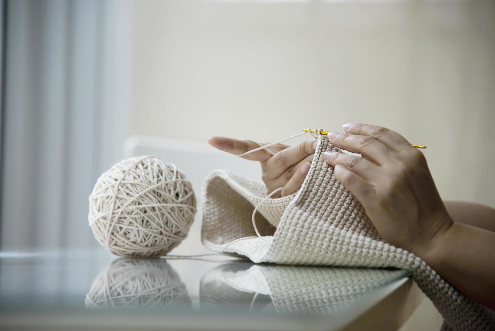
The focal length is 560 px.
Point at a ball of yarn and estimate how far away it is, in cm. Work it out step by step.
Position in the image: (141, 207)
Edge pixels: (90, 225), (192, 189)
Apparent size = √((192 - 90)² + (225 - 189)²) = 108 px
Physical size ≈ 12.4 cm
Distance from the camera = focal length × physical size / apparent size = 560 × 12.4 / 108 = 64.3 cm
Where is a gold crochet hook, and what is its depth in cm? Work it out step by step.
Position in the image: (327, 132)
Edge pixels: (303, 130), (425, 146)
Apparent size = √((425 - 303)² + (146 - 130)²) = 123 px
Physical size ≈ 13.9 cm
Distance from the camera = focal length × physical size / apparent size = 560 × 13.9 / 123 = 63.3 cm
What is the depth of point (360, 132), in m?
0.600
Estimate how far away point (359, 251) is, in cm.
52.1
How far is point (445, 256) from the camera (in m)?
0.537
